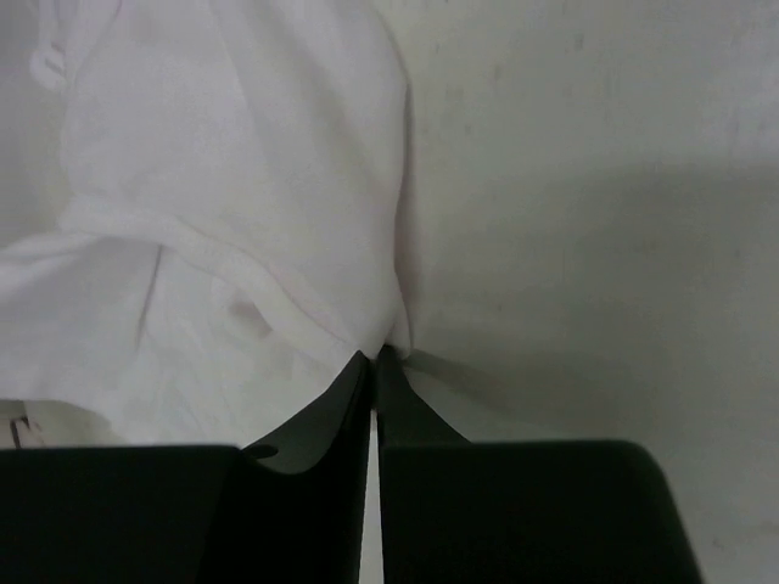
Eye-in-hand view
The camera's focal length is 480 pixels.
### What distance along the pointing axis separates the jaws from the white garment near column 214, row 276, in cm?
The white garment near column 214, row 276: 5.2 cm.

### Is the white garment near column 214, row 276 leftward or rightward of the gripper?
I'd say left.

